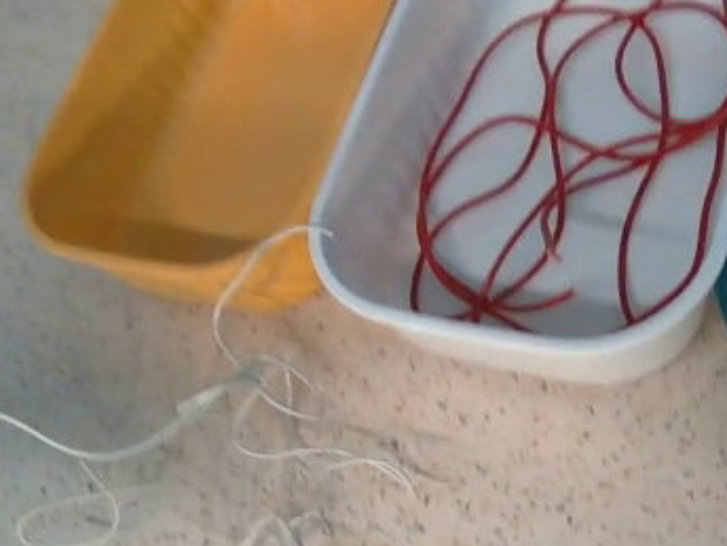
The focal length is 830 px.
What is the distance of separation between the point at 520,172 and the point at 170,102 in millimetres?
212

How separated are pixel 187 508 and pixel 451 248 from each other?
0.559 feet

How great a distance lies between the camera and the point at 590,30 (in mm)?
408

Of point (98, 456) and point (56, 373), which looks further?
point (56, 373)

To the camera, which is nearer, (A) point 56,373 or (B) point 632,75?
(B) point 632,75

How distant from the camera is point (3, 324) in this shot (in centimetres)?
47.1

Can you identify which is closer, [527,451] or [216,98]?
[527,451]

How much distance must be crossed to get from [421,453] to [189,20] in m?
0.29

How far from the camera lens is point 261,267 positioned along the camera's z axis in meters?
0.35

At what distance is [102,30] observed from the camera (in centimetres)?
45.0

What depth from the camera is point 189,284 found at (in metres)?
0.37

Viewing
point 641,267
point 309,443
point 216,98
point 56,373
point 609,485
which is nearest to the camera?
point 609,485

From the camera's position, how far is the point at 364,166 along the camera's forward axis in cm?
36.8

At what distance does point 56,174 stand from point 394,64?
17.9 cm

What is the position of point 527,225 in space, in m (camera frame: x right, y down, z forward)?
(0.074, -0.021, 0.376)

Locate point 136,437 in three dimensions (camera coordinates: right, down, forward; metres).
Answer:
(-0.110, 0.080, 0.403)

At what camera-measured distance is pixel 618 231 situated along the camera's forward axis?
358 mm

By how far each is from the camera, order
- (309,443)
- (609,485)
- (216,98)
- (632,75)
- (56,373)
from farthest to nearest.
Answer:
(216,98) > (56,373) > (632,75) > (309,443) > (609,485)

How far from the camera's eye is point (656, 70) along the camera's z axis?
38.9 centimetres

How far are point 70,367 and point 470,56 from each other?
0.26 meters

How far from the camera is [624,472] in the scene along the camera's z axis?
31.3cm

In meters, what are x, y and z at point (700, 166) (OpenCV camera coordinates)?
(0.146, -0.046, 0.356)

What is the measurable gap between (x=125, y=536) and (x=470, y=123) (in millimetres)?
256
